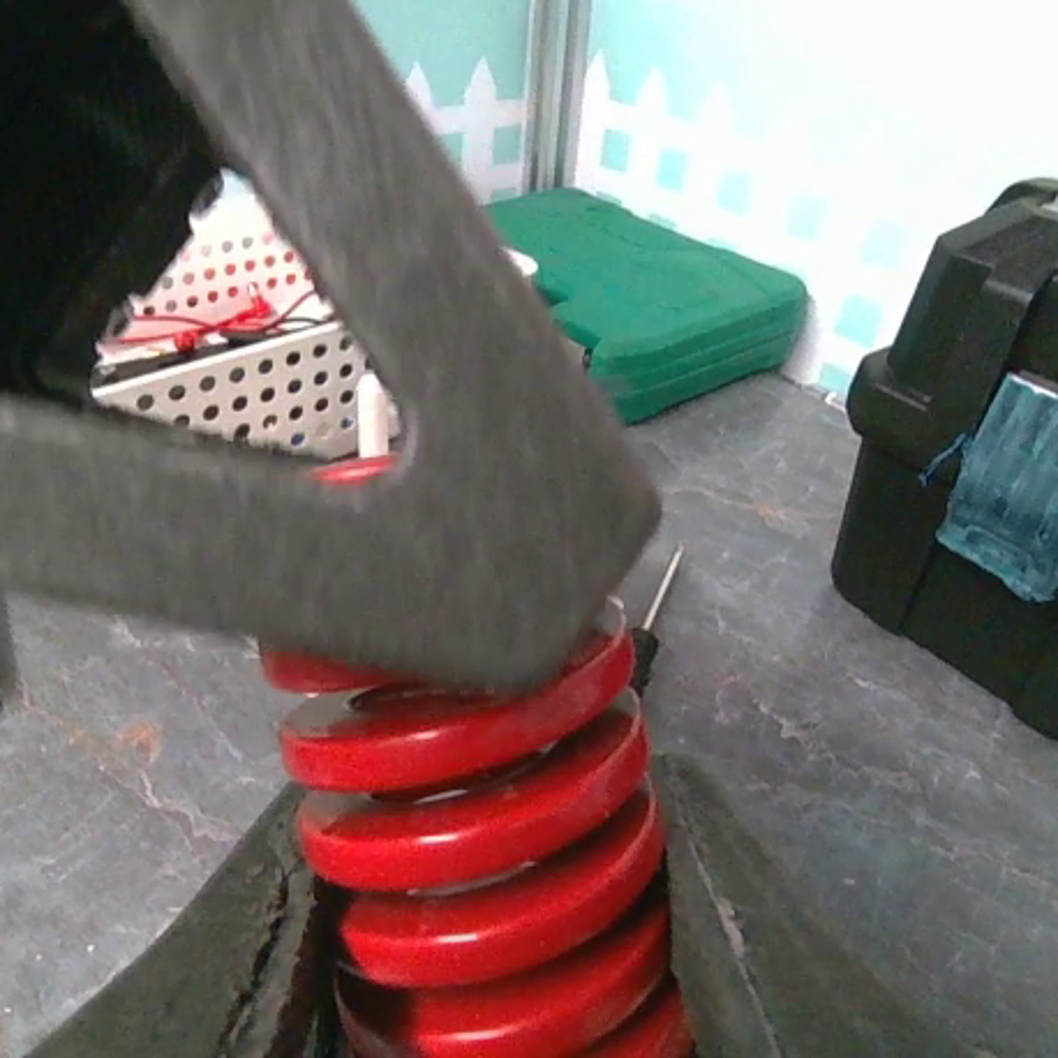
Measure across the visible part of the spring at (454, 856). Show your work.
True span ~ 3.0 cm
Edges: (319, 875), (662, 828)
Apparent span = sqrt((662 - 319)**2 + (875 - 828)**2) = 346 px
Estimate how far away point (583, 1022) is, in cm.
7.2
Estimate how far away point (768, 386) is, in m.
0.568
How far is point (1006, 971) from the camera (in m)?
0.270
